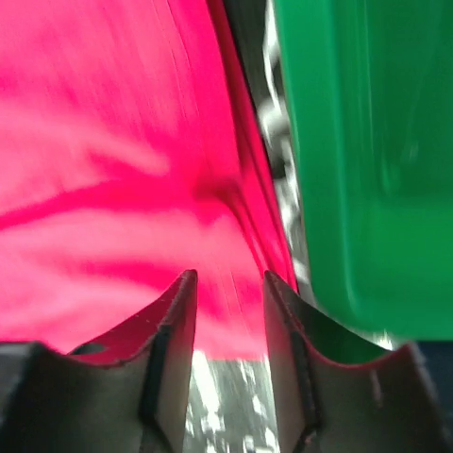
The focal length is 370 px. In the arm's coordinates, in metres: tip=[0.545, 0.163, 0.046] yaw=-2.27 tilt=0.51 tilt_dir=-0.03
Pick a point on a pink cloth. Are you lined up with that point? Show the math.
Pink cloth: pixel (98, 164)
Going straight down, the gripper lands at: (251, 241)
Offset right in the picture ≈ -0.079 m
Offset up in the picture ≈ 0.030 m
Picture right, in the arm's axes = (cos(yaw), sin(yaw)) = (cos(-2.27), sin(-2.27)) = (-0.644, -0.765)
Picture up, in the arm's axes = (-sin(yaw), cos(yaw)) = (0.765, -0.644)
Move = offset right × picture right + offset up × picture up = -0.079 × (-0.644, -0.765) + 0.030 × (0.765, -0.644) = (0.074, 0.041) m
New position = tip + move = (0.545, 0.163) + (0.074, 0.041) = (0.619, 0.204) m
Length of the move = √(0.074² + 0.041²) = 0.085 m
Lined up (within 0.02 m)? 0.085 ≥ 0.02, so no
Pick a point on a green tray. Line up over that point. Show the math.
Green tray: pixel (409, 92)
Going straight down, the gripper lands at: (251, 241)
Offset right in the picture ≈ 0.056 m
Offset up in the picture ≈ 0.069 m
Picture right, in the arm's axes = (cos(yaw), sin(yaw)) = (cos(-2.27), sin(-2.27)) = (-0.644, -0.765)
Picture up, in the arm's axes = (-sin(yaw), cos(yaw)) = (0.765, -0.644)
Move = offset right × picture right + offset up × picture up = 0.056 × (-0.644, -0.765) + 0.069 × (0.765, -0.644) = (0.017, -0.087) m
New position = tip + move = (0.545, 0.163) + (0.017, -0.087) = (0.562, 0.076) m
Length of the move = √(0.017² + (-0.087)²) = 0.089 m
Lined up before the move (within 0.02 m)? 0.089 ≥ 0.02, so no
